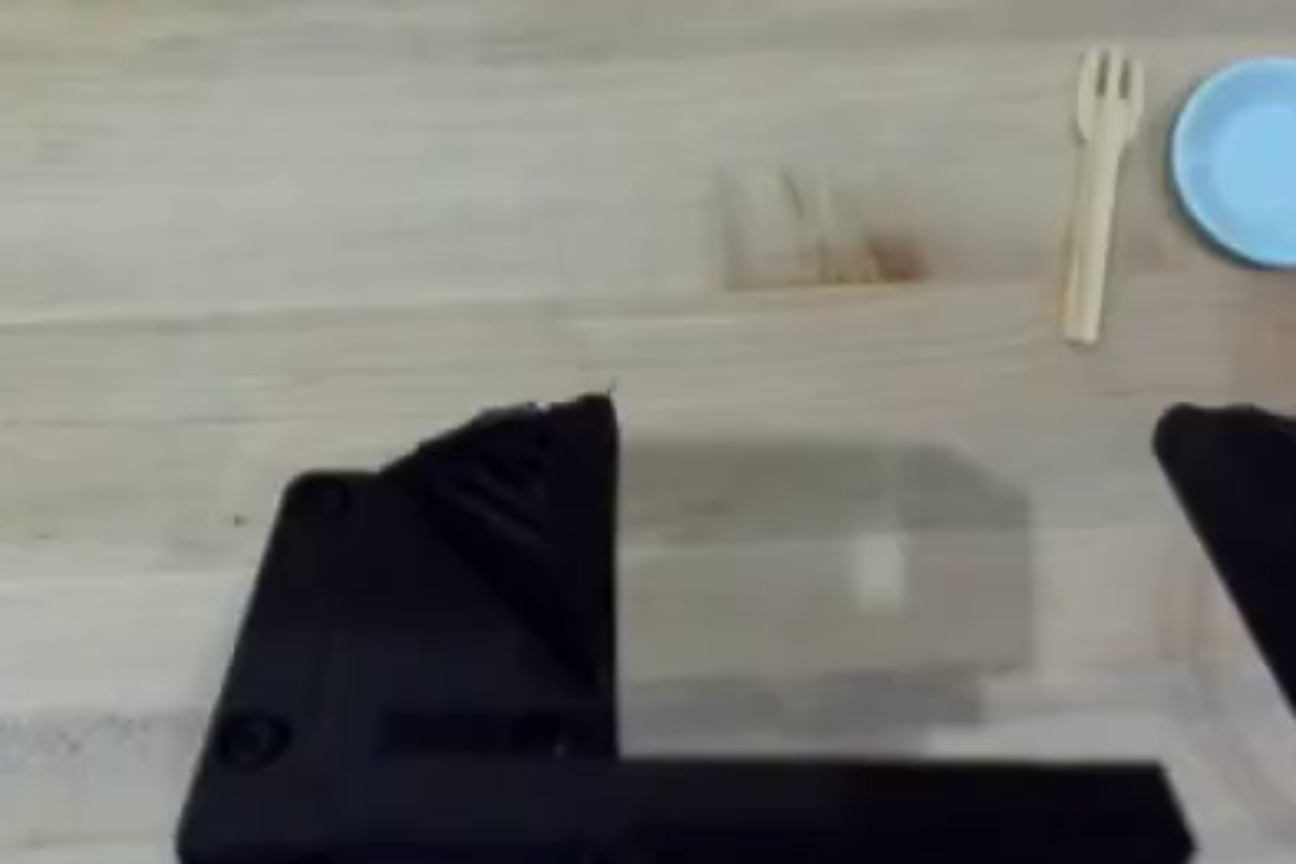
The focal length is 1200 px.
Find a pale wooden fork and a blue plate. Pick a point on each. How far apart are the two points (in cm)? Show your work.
Pale wooden fork: at (1109, 77), depth ≈ 45.0 cm
Blue plate: at (1277, 136), depth ≈ 44.3 cm
Difference in the image plane ≈ 6.4 cm
Depth difference = 45.0 − 44.3 = 0.7 cm
Straight-line distance = √(difference in the image plane² + depth difference²) = √(6.4² + 0.7²) = 6.4 cm
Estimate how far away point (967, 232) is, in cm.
44.1
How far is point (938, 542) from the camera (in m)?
0.424
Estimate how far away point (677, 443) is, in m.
0.428
